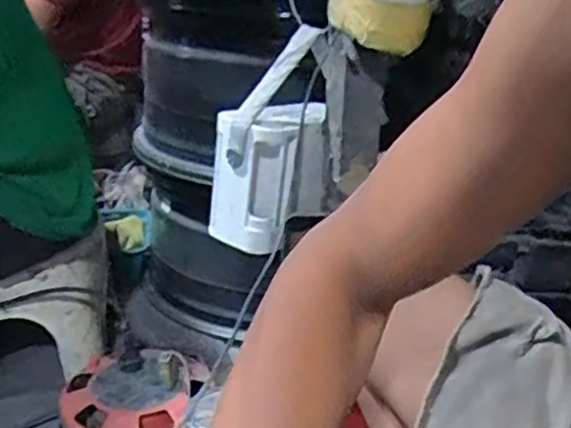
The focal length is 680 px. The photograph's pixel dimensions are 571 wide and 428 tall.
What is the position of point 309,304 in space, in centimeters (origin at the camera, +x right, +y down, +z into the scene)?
(1.4, 5.2, 39.1)

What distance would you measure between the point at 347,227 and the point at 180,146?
0.696 m

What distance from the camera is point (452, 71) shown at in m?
0.826

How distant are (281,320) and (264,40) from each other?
0.748 metres

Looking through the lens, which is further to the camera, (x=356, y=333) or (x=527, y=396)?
(x=527, y=396)

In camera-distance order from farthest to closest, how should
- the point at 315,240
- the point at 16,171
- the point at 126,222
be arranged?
the point at 126,222, the point at 16,171, the point at 315,240

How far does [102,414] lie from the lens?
0.842 metres

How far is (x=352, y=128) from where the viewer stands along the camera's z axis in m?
0.777

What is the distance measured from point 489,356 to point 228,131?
1.325 feet

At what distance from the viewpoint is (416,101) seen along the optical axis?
81.1 cm

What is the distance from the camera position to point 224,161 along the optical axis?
792mm

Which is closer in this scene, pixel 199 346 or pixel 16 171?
pixel 16 171

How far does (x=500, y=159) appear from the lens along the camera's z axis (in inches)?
12.35

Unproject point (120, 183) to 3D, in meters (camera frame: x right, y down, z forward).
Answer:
(-0.347, -0.064, 1.446)

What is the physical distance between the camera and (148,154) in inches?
42.58

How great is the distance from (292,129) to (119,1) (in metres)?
0.915

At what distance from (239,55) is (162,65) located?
4.64 inches

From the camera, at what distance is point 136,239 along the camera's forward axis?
49.42 inches

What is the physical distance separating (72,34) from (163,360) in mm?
784

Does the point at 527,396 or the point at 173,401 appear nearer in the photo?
the point at 527,396

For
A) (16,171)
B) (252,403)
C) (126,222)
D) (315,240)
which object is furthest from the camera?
(126,222)

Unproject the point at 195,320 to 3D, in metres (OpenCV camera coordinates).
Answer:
(-0.155, 0.183, 1.176)

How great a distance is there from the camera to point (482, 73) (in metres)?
0.318
